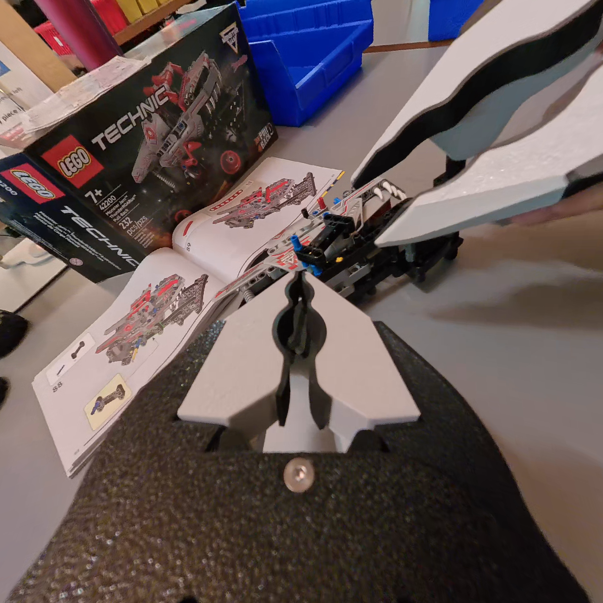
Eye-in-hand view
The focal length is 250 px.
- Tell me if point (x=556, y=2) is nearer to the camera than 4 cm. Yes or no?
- no
